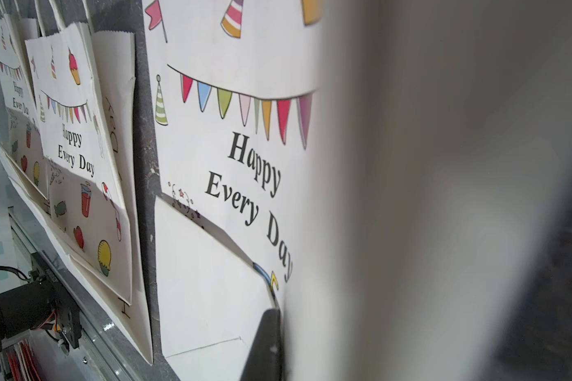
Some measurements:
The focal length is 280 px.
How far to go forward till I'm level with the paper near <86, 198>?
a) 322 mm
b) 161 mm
b
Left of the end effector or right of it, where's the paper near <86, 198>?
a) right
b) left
b
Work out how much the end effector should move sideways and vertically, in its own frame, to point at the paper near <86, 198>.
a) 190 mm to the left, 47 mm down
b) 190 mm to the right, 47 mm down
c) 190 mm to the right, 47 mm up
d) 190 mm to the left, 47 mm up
a
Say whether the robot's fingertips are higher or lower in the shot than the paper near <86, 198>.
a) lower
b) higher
a
